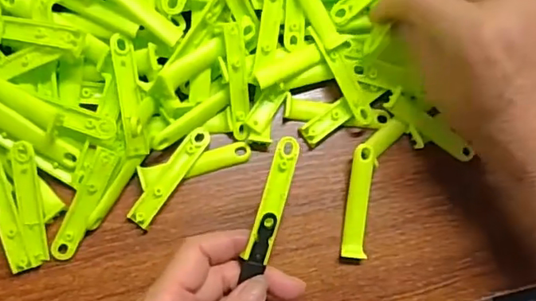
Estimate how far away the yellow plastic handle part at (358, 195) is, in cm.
35.5
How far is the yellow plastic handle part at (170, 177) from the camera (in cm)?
34.3
